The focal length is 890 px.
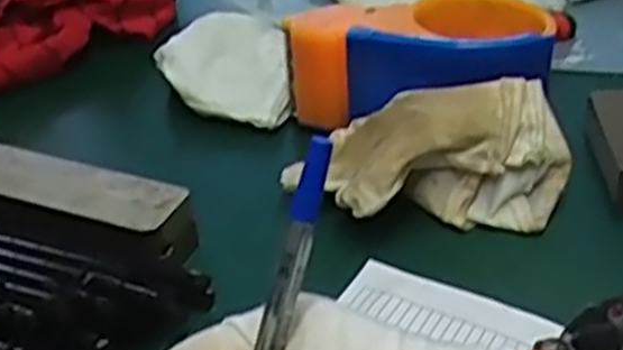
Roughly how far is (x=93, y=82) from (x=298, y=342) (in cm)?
37.5

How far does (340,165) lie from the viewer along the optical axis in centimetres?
41.8

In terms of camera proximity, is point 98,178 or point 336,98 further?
point 336,98

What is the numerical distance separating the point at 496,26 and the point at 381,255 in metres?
0.17

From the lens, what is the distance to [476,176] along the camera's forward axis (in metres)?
0.40

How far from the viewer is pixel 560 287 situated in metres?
0.38

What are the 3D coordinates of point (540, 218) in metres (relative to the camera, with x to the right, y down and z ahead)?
(0.104, 0.020, 0.397)

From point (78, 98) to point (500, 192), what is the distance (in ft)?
1.03

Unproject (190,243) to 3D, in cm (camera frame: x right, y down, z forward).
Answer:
(-5.3, 3.1, 40.2)

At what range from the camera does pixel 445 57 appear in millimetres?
439

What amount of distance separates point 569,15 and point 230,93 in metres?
0.22

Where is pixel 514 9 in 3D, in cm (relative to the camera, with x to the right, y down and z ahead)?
(11.2, -9.1, 48.2)

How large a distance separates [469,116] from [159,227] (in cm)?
14.3

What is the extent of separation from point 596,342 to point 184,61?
30.9 centimetres

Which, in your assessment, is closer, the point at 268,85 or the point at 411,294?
the point at 411,294

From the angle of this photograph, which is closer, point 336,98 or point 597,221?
point 597,221

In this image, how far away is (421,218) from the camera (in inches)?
16.27

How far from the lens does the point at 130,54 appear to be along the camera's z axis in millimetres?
585

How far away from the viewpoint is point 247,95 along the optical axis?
49.9cm

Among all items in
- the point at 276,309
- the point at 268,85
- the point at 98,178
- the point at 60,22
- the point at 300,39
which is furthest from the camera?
the point at 60,22

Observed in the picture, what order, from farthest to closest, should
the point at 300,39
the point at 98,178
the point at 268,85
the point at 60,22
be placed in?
1. the point at 60,22
2. the point at 268,85
3. the point at 300,39
4. the point at 98,178

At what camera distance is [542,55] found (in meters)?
0.44

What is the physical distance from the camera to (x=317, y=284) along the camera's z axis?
1.303 feet
